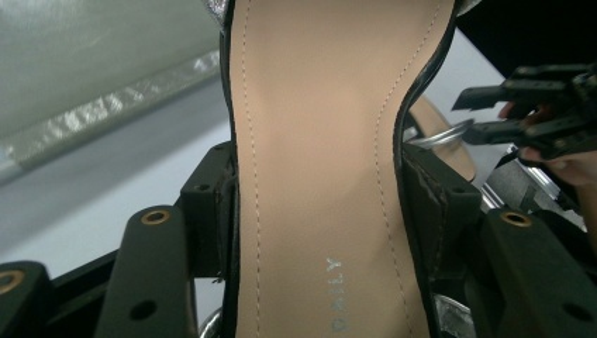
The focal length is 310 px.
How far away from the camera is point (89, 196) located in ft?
0.721

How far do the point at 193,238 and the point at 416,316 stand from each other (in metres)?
0.057

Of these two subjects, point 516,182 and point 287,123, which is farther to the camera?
point 516,182

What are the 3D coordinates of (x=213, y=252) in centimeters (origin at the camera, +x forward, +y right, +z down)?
(7.5, -2.1, 2.1)

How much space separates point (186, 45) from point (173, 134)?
0.097m

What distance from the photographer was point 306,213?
3.24 inches

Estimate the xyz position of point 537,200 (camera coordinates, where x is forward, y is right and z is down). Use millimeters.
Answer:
(1410, 1109, 146)

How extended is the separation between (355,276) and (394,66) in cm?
6.2

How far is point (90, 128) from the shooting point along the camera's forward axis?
23.3cm

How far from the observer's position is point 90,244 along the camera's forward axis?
20.9 centimetres

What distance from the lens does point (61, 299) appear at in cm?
6.1

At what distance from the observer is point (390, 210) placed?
0.274 ft

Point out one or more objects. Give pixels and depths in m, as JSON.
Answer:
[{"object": "tan insole", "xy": [317, 154], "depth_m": 0.085}]

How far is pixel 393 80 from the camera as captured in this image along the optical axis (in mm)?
91

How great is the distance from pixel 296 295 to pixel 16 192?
23.0cm

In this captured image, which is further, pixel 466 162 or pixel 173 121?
pixel 466 162

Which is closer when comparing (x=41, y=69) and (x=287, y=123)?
(x=287, y=123)

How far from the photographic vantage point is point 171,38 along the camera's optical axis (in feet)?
0.962
